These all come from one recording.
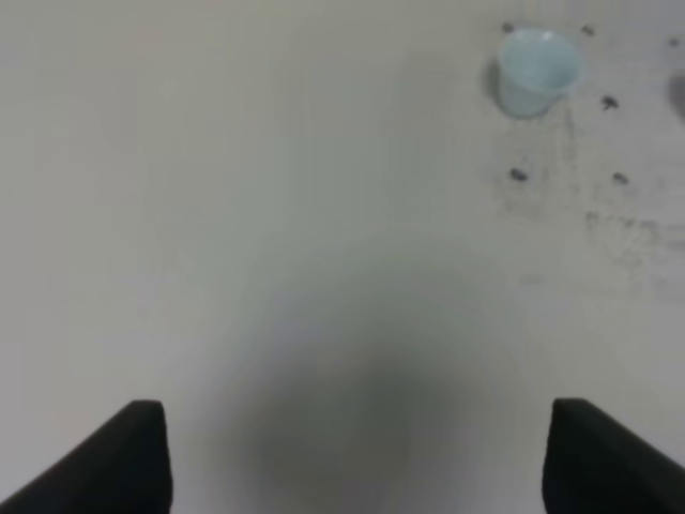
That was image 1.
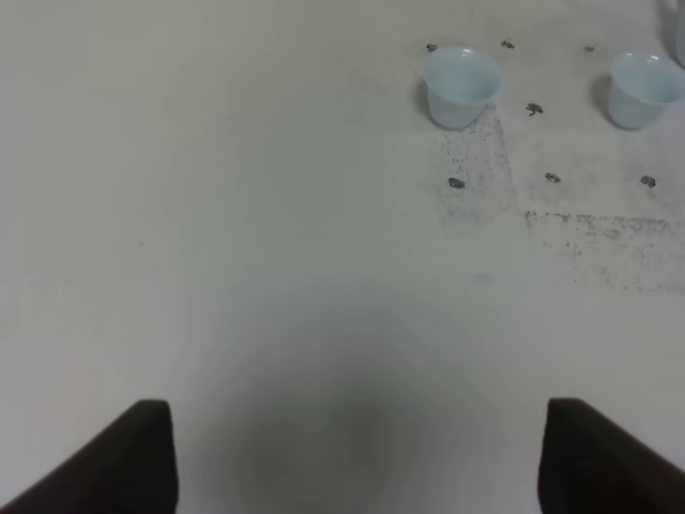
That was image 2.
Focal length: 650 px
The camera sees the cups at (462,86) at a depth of 48.1 cm.
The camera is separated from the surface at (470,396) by 35.9 cm.
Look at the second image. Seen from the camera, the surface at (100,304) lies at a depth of 37.2 cm.
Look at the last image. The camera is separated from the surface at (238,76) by 49.5 cm.
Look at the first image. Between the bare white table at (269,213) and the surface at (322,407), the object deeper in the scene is the bare white table at (269,213).
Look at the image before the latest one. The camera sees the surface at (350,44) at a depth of 48.9 cm.
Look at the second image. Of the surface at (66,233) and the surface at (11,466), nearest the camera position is the surface at (11,466).
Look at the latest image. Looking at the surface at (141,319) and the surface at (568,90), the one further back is the surface at (568,90).
